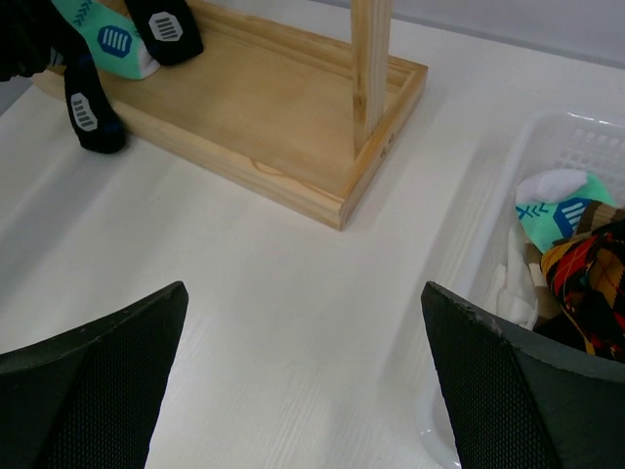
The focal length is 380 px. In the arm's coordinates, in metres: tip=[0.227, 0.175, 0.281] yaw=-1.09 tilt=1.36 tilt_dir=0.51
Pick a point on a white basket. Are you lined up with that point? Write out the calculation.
White basket: pixel (575, 147)
Where the gripper would land, going straight down: (337, 381)
Error right in the picture: about 0.252 m
Error up in the picture: about 0.208 m
Picture right, in the arm's axes = (cos(yaw), sin(yaw)) = (cos(-1.09), sin(-1.09)) = (0.462, -0.887)
Picture up, in the arm's axes = (-sin(yaw), cos(yaw)) = (0.887, 0.462)
Move = error right * picture right + error up * picture up = 0.252 * (0.462, -0.887) + 0.208 * (0.887, 0.462) = (0.301, -0.127) m
Goal = tip + move = (0.227, 0.175) + (0.301, -0.127) = (0.528, 0.048) m
Distance to move = sqrt(0.301^2 + (-0.127)^2) = 0.327 m
Lined up (within 0.02 m)? 0.327 >= 0.02, so no
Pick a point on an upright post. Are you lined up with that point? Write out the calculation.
Upright post: pixel (371, 59)
Where the gripper would land, going straight down: (337, 381)
Error right in the picture: about 0.047 m
Error up in the picture: about 0.253 m
Picture right, in the arm's axes = (cos(yaw), sin(yaw)) = (cos(-1.09), sin(-1.09)) = (0.462, -0.887)
Picture up, in the arm's axes = (-sin(yaw), cos(yaw)) = (0.887, 0.462)
Move = error right * picture right + error up * picture up = 0.047 * (0.462, -0.887) + 0.253 * (0.887, 0.462) = (0.246, 0.075) m
Goal = tip + move = (0.227, 0.175) + (0.246, 0.075) = (0.473, 0.250) m
Distance to move = sqrt(0.246^2 + 0.075^2) = 0.257 m
Lined up (within 0.02 m)? 0.257 >= 0.02, so no
